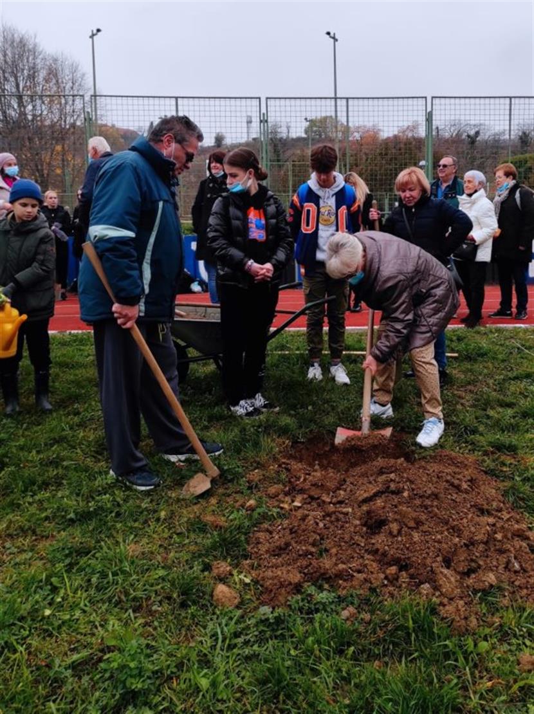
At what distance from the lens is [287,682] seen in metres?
2.15

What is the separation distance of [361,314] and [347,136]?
584 centimetres

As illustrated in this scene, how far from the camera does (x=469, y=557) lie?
2723 millimetres

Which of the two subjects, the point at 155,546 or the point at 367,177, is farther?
the point at 367,177

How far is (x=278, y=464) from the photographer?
3842 millimetres

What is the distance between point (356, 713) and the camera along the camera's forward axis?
2039 millimetres

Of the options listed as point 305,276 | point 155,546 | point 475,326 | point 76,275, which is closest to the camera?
point 155,546

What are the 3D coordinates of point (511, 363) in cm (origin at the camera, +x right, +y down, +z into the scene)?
(233, 6, 587)

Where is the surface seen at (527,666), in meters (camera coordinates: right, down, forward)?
(0.94, 1.12, 2.21)

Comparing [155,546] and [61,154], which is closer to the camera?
[155,546]

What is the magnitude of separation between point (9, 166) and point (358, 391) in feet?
14.8

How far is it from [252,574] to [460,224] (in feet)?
10.8

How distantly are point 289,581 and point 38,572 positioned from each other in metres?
1.11

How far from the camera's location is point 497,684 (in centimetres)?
215

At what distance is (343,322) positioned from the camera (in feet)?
18.0

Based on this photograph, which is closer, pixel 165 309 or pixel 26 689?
pixel 26 689

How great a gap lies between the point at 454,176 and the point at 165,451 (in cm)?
561

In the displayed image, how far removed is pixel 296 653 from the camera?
7.50ft

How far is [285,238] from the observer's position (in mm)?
4691

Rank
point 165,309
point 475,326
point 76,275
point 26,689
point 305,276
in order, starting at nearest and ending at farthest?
point 26,689, point 165,309, point 305,276, point 475,326, point 76,275

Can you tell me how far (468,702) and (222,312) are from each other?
9.93 feet

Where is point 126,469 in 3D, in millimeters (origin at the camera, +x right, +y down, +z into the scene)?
(-813, 653, 3551)

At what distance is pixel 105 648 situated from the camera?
2.33m
